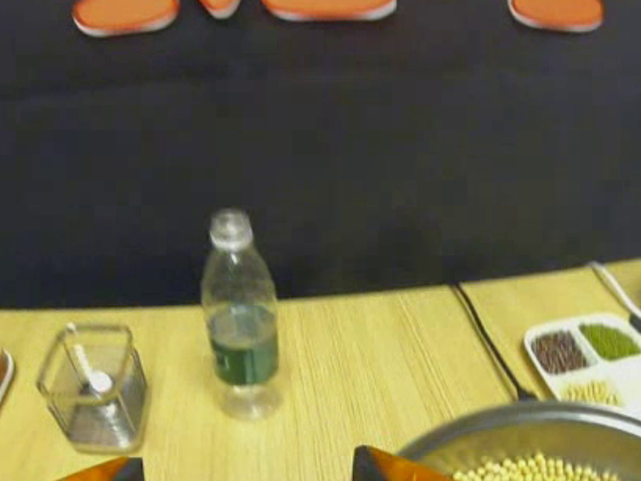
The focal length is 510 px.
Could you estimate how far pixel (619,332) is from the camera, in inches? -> 20.3 in
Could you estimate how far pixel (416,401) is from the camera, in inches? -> 17.6 in
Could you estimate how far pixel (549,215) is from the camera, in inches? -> 28.4 in
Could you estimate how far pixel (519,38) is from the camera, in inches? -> 21.6 in
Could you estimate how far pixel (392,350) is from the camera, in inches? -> 20.6 in
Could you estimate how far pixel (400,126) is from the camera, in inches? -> 24.0 in
